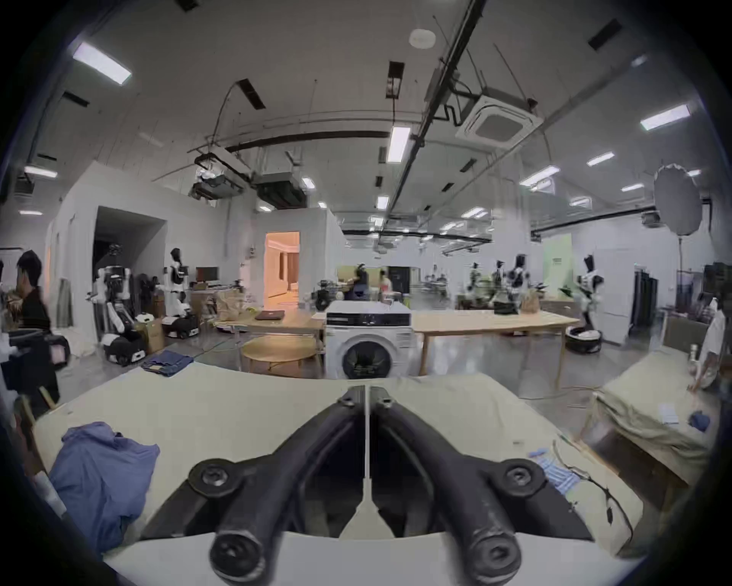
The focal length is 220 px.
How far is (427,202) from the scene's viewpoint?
8428 millimetres

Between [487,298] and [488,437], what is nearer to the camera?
[488,437]

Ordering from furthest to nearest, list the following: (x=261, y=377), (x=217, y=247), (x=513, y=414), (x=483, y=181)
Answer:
1. (x=483, y=181)
2. (x=217, y=247)
3. (x=261, y=377)
4. (x=513, y=414)

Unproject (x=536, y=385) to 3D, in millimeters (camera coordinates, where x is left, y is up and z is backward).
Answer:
(-1813, -976, -1701)

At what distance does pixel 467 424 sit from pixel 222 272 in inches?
258.07

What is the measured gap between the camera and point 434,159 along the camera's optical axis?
6.223 metres

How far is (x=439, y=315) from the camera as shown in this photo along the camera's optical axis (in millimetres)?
1874

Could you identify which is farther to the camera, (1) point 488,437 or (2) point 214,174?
(2) point 214,174

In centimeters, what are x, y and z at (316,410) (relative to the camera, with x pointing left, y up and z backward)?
(19.1, -44.9, -74.0)

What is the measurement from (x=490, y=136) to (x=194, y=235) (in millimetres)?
6472

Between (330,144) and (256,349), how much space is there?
6.394 meters

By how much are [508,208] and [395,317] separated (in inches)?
245.24

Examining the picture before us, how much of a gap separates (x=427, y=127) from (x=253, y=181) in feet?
13.659

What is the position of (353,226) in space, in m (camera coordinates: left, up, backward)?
(0.516, 2.706, -8.451)

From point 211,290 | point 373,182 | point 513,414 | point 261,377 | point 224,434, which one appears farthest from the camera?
point 373,182

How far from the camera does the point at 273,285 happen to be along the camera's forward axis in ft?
21.582

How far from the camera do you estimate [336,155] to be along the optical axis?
6.257 m

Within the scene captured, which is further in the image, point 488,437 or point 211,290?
point 211,290

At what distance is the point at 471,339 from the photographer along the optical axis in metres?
3.577

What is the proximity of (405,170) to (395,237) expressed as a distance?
11.800ft

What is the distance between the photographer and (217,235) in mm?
5021

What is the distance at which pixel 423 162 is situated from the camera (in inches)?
258.19

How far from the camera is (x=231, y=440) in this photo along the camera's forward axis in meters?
0.492
